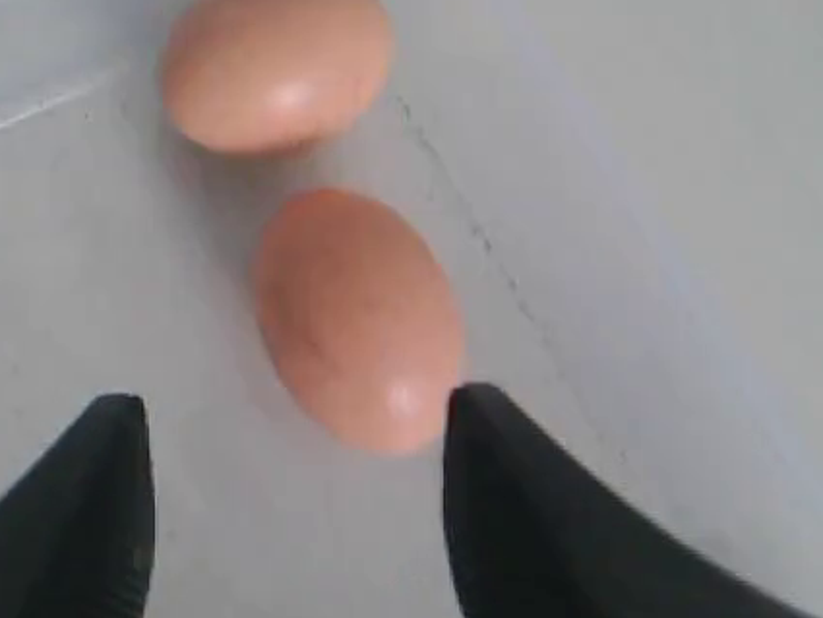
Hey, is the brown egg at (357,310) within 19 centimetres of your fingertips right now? yep
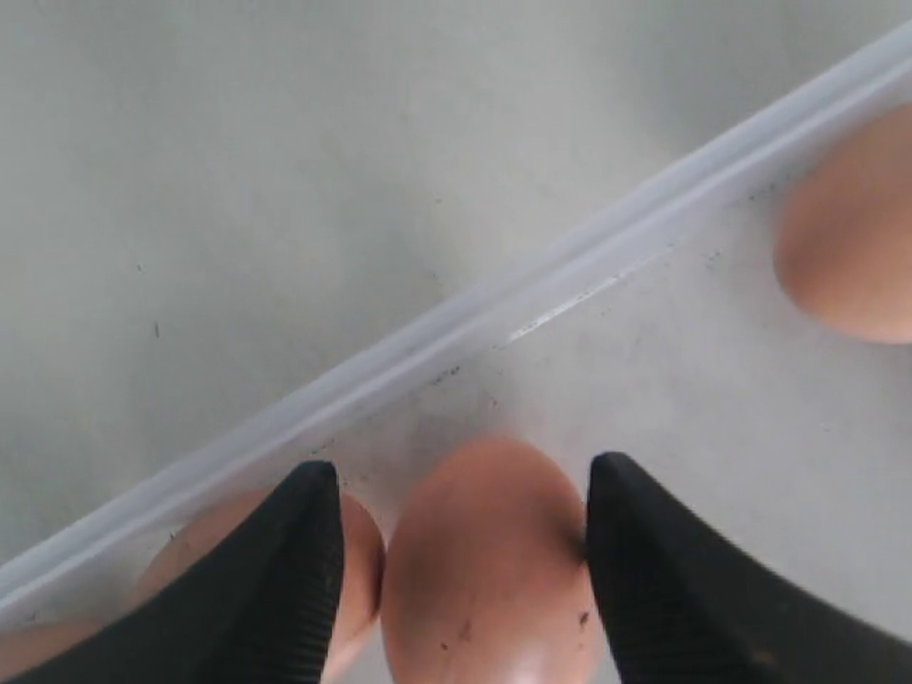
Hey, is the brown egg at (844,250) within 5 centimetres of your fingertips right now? nope
